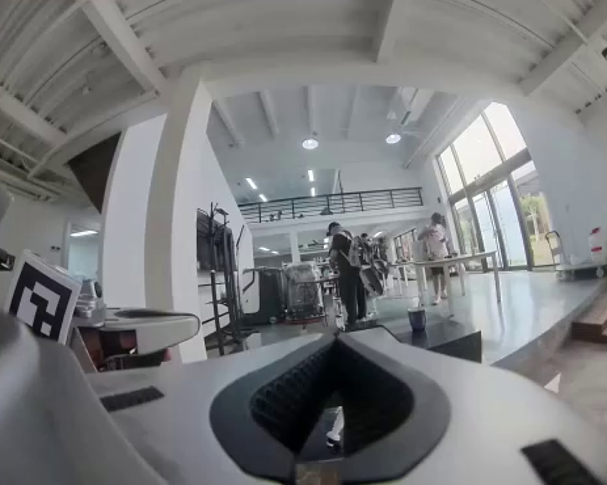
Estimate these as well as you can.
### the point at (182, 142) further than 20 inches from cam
Yep

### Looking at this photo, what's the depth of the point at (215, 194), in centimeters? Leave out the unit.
301.7

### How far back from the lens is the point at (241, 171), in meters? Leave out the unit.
6.555

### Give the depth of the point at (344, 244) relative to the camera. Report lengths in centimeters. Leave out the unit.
257.9

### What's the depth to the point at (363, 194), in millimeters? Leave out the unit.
6125

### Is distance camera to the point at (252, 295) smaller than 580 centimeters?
Yep

